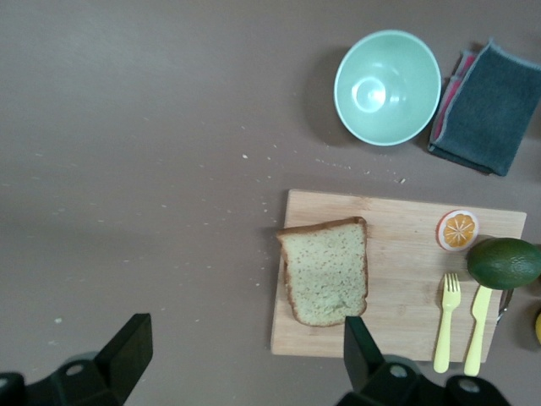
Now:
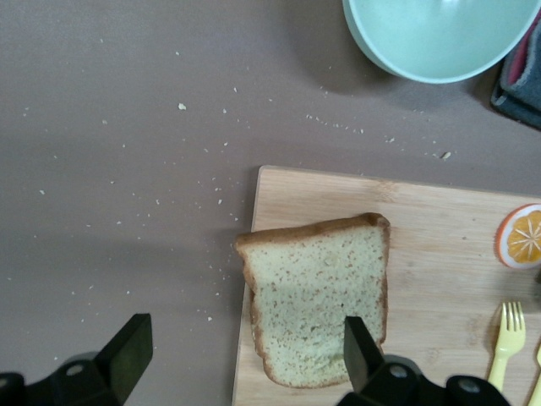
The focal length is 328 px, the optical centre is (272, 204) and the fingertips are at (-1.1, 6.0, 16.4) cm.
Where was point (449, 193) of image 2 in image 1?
[404, 203]
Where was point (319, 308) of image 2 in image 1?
[326, 274]
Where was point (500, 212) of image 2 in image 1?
[438, 215]
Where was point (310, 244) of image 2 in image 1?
[320, 234]
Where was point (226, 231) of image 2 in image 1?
[269, 228]
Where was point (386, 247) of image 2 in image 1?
[365, 236]
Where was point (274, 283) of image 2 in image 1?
[298, 258]
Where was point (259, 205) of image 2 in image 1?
[289, 212]
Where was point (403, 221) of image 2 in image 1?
[376, 221]
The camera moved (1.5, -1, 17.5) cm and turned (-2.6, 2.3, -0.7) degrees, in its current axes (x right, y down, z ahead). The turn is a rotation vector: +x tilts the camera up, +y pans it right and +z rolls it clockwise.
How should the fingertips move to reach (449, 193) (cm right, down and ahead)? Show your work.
Same point in image 1: (404, 203)
Lens distortion: small
With the camera's turn undone = (404, 203) rotated by (2.6, -2.3, 0.7) degrees = (389, 190)
Shift in x = 389 - 449 = -60 px
Pixels from centre = 389 - 272 = 117 px
Depth = (focal length * move right - pixels from centre * move ahead) / shift = (328 * 1.5 - 117 * 17.5) / (-60) = (492 - 2047.5) / (-60) = -1555.5 / (-60) = 25.9 cm
Right of the camera = (x - centre x) * depth / focal length = (449 - 272) * 25.9 / 328 = 14.0 cm
Down from the camera = (y - centre y) * depth / focal length = (193 - 204) * 25.9 / 328 = -0.9 cm
From the fingertips = (right, down, depth) - fingertips = (14.0, -0.9, 25.9) - (-1.1, 6.0, 16.4) = (15.1, -6.9, 9.5) cm
Between the fingers? no
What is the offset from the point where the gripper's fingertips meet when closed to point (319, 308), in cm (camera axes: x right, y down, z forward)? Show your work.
Same point in image 1: (326, 274)
Lens distortion: small
With the camera's turn undone = (326, 274) rotated by (2.6, -2.3, 0.7) degrees = (311, 259)
Shift in y = 259 - 308 = -49 px
Pixels from centre = 259 - 204 = 55 px
Depth = (focal length * move down - pixels from centre * move ahead) / shift = (328 * (-1) - 55 * 17.5) / (-49) = (-328 - 962.5) / (-49) = -1290.5 / (-49) = 26.3 cm
Right of the camera = (x - centre x) * depth / focal length = (319 - 272) * 26.3 / 328 = 3.8 cm
Down from the camera = (y - centre y) * depth / focal length = (308 - 204) * 26.3 / 328 = 8.3 cm
From the fingertips = (right, down, depth) - fingertips = (3.8, 8.3, 26.3) - (-1.1, 6.0, 16.4) = (4.9, 2.3, 9.9) cm
Between the fingers? no
